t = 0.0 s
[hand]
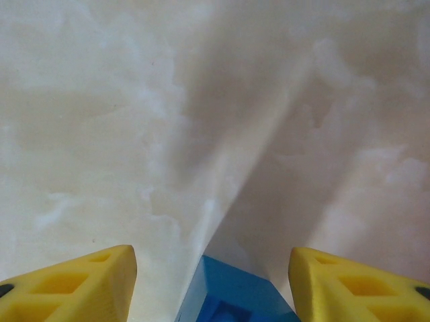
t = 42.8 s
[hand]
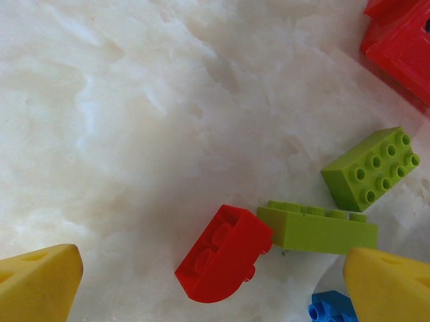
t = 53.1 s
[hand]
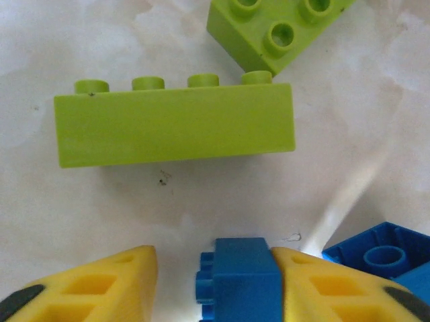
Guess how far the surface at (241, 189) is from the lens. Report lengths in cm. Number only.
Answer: 10.4
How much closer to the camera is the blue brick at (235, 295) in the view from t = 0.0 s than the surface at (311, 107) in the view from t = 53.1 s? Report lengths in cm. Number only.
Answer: 2.8
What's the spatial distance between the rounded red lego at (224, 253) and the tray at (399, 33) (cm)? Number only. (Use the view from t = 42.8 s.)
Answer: 16.4
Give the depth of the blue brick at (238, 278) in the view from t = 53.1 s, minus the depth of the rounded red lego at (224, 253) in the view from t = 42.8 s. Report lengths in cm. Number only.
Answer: -5.3
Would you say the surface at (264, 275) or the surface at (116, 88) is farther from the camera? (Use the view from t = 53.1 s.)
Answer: surface at (116, 88)
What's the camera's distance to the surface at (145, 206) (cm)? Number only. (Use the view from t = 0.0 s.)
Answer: 10.9
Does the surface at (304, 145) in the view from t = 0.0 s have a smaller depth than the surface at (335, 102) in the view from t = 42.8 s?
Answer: yes
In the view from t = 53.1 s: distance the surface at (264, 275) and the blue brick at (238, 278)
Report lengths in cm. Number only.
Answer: 0.7
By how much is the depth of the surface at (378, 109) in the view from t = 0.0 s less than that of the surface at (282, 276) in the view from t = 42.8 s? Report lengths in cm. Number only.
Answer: 4.7
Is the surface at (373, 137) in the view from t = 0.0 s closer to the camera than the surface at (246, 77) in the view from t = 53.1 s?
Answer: no
